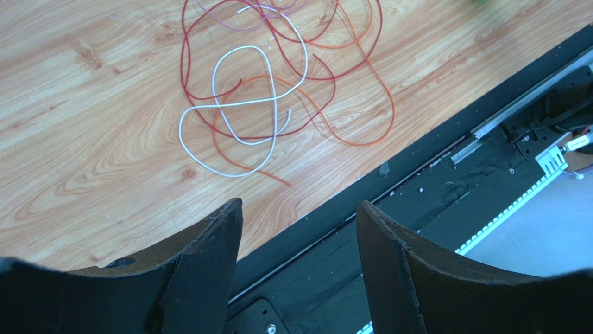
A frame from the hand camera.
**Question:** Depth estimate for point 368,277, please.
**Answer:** Roughly 12.0 cm.

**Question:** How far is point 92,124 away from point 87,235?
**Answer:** It comes to 12.1 cm.

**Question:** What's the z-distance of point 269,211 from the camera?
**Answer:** Its depth is about 36.3 cm.

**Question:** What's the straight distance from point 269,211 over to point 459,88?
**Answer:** Best guess: 32.6 cm.

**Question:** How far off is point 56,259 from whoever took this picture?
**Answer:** Looks like 31.1 cm.

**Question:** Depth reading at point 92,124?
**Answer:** Maybe 32.9 cm.

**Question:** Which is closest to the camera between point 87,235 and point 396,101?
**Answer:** Point 87,235, I think.

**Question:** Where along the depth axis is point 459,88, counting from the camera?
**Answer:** Roughly 43.7 cm from the viewpoint.

